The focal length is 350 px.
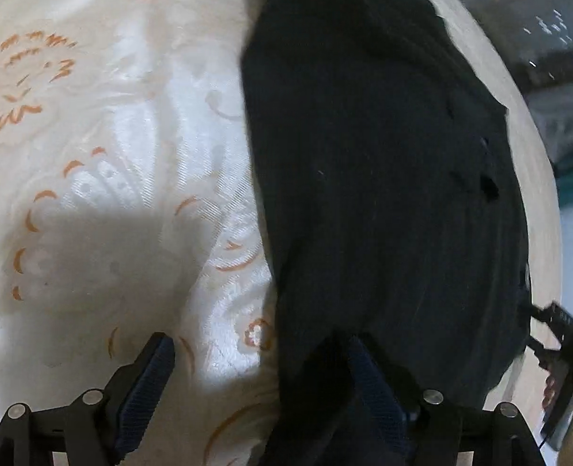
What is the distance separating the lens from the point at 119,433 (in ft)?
0.187

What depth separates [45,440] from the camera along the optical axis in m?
0.051

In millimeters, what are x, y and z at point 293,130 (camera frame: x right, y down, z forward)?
(3, -44, 138)

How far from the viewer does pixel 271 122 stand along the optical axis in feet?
0.449

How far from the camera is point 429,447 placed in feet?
0.177

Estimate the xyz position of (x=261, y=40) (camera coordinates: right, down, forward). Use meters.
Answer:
(-0.011, -0.095, 0.144)

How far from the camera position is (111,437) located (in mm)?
56

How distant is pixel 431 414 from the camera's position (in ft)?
0.210

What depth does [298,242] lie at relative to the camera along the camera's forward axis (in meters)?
0.129

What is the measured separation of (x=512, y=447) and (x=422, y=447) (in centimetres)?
2.6

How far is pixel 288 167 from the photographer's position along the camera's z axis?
134 mm

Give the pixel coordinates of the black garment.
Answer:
[376,182]
